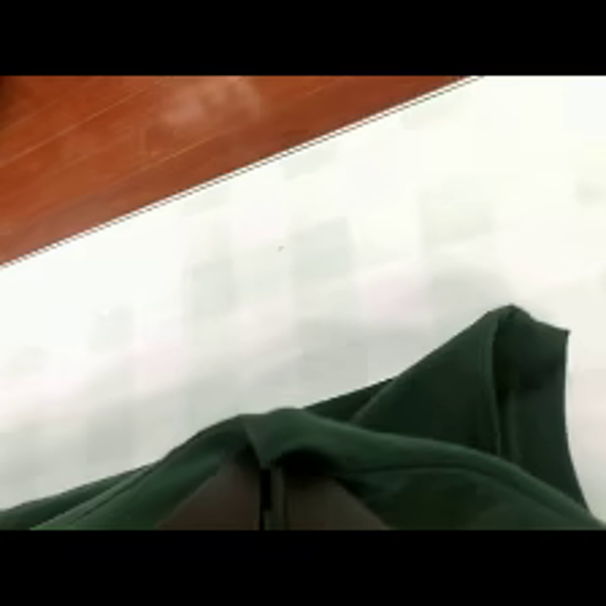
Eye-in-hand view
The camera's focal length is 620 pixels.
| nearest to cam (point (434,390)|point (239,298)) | point (434,390) |
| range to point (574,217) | 0.314 m |
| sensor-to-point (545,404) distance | 0.291 m |
